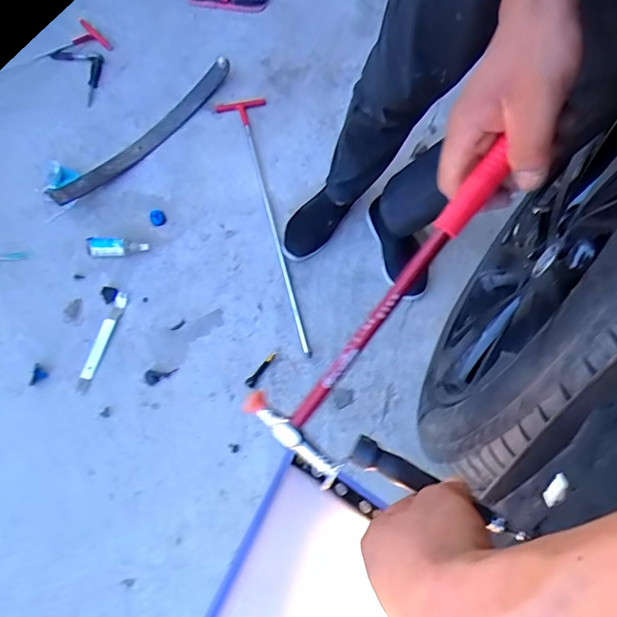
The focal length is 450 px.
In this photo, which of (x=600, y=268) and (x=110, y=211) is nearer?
(x=600, y=268)

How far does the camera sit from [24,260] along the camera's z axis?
101.6cm

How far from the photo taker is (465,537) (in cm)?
20.0

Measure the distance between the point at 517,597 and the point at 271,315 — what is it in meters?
0.87

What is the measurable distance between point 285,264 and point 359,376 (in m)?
0.31

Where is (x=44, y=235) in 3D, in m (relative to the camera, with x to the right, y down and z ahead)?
(-0.610, -0.168, 1.036)

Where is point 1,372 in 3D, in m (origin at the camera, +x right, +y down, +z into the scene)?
(-0.637, 0.132, 0.932)

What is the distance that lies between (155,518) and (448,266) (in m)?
0.81

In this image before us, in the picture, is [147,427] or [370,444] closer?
[370,444]

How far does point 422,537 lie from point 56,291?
1.01 meters

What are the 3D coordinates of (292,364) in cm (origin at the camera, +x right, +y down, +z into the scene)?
(-3.3, 12.1, 96.0)

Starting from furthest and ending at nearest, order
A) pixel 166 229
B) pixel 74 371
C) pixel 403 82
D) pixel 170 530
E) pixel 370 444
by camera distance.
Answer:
pixel 166 229 > pixel 74 371 > pixel 170 530 > pixel 403 82 > pixel 370 444

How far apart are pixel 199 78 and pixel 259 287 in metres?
0.73

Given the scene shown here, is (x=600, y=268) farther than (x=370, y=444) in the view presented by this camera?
Yes

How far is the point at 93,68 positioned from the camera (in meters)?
1.27

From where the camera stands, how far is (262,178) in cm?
114.8

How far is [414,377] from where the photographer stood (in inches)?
38.26

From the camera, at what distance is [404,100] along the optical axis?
65.3 centimetres

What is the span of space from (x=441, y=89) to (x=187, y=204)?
671 millimetres

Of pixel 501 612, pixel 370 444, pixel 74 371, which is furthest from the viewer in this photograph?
pixel 74 371

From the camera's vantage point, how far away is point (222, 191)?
3.649 ft

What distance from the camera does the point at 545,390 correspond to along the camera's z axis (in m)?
0.42

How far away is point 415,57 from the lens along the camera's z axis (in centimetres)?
58.4
